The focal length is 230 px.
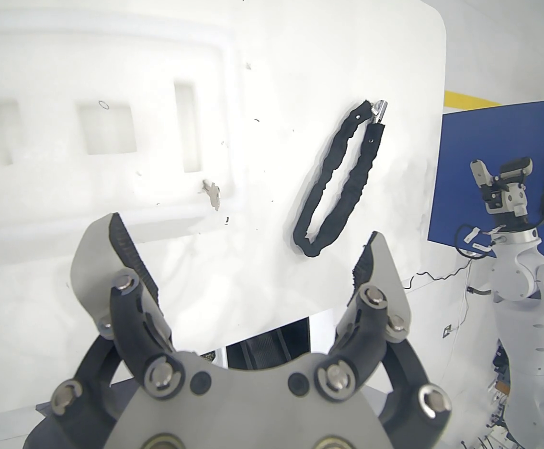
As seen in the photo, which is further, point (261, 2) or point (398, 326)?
point (261, 2)

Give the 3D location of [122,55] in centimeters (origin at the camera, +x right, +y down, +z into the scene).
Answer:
(-15.6, -17.8, 21.6)

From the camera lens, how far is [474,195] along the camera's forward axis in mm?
652

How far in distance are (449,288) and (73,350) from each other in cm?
257.8

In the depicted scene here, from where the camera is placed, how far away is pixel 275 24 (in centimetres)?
29.7

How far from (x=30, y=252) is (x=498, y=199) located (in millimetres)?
740

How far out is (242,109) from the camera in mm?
300

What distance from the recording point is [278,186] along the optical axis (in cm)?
35.4

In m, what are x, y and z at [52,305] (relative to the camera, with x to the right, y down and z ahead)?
(-0.254, 0.095, 0.234)

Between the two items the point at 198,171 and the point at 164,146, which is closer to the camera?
the point at 164,146

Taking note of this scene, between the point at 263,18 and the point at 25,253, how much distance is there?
40.3cm

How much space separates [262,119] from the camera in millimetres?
317

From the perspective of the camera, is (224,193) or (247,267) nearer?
(224,193)

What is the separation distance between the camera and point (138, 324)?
7.1 centimetres

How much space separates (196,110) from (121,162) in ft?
0.35

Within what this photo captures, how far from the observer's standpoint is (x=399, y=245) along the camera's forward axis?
0.54 metres

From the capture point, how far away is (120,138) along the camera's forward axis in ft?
0.74
